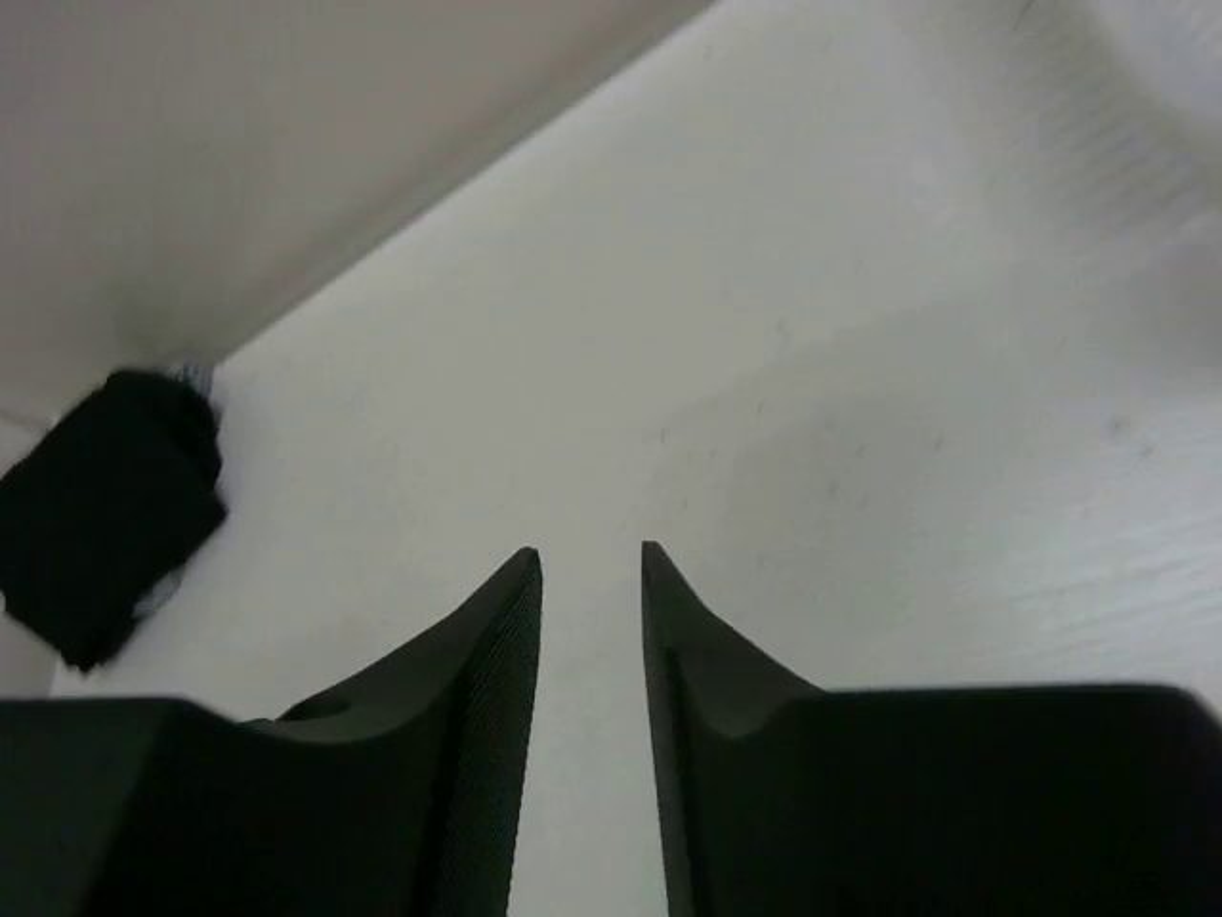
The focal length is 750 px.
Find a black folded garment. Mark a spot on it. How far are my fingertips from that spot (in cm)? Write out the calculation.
Where the fingertips would meet: pixel (589, 562), depth ≈ 14.9 cm
Black folded garment: pixel (105, 518), depth ≈ 60.8 cm
Forward = object depth − fingertip depth = 60.8 − 14.9 = 45.9 cm
Right of the fingertips ≈ -41.1 cm
Down from the fingertips ≈ 2.4 cm
Total distance = √(forward² + right² + down²) = √(45.9² + (-41.1)² + 2.4²) = 61.7 cm
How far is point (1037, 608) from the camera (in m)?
0.252
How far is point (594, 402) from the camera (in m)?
0.395
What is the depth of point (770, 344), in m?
0.344
